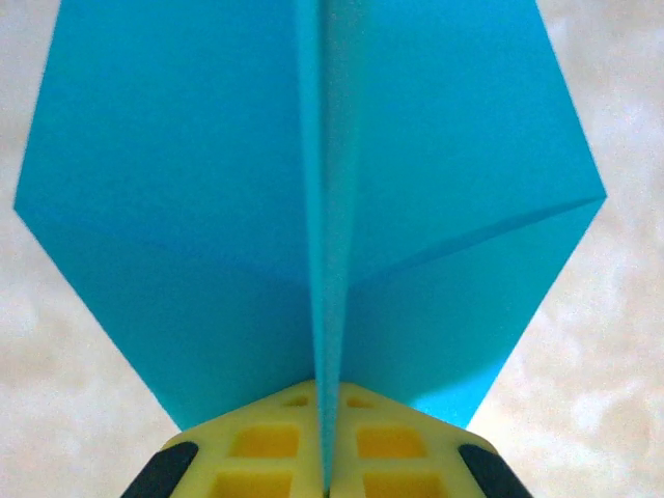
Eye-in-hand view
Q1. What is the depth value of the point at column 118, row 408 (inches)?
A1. 5.2in

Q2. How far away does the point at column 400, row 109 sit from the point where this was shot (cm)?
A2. 7.9cm

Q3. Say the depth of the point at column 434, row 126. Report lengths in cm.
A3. 8.0cm

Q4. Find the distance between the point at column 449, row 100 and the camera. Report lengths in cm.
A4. 8.0cm

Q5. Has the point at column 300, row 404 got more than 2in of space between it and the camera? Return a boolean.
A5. True

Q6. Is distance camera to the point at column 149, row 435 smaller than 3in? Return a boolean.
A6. False

